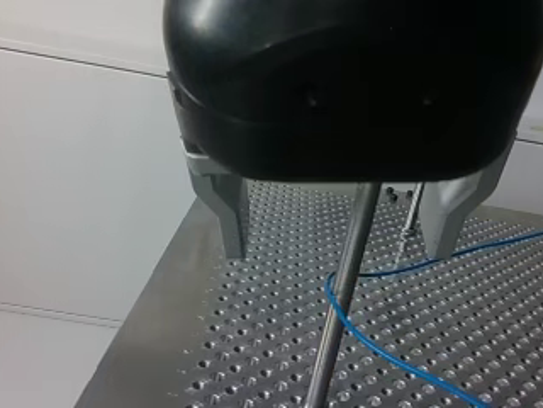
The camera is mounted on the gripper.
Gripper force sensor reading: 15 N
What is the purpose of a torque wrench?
A torque wrench is used to tighten a fastener to a specified torque.
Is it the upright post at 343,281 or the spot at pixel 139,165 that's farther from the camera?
the spot at pixel 139,165
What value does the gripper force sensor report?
15 N
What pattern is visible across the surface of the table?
The surface is covered with a regular grid of small round holes.
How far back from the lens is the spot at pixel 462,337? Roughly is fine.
41 centimetres
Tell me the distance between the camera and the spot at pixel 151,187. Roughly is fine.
124 centimetres
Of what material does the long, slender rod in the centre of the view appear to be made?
Polished metal, such as steel.
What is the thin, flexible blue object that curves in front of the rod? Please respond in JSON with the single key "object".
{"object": "cable or tube"}
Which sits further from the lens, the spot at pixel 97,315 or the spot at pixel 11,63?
the spot at pixel 97,315
